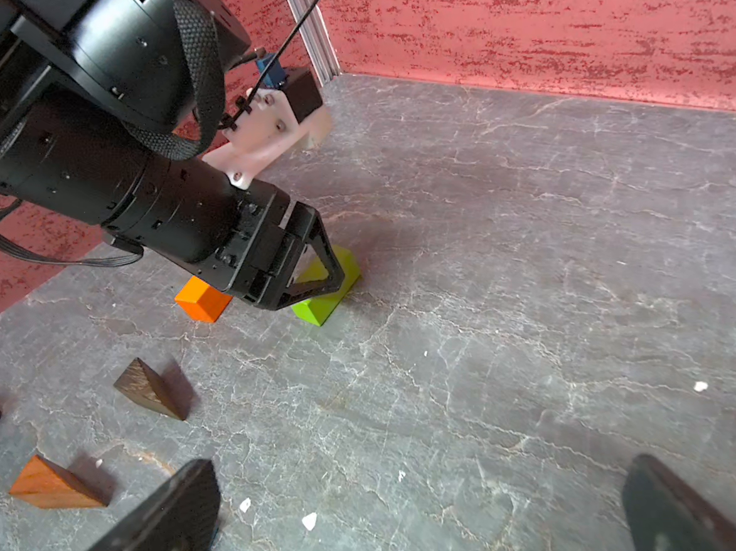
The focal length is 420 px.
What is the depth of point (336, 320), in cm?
35.7
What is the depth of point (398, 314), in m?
0.343
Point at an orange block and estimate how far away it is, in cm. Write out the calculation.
Location: (202, 299)
Endpoints: (181, 290), (221, 312)
Span in the image = √((221 − 181)² + (312 − 290)²) = 46 px
Physical span ≈ 4.1 cm
Distance from the camera = focal length × physical span / span in the image = 420 × 4.1 / 46 = 37.4 cm
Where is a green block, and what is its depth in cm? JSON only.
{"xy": [315, 315], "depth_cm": 34.9}
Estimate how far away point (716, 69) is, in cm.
41.9
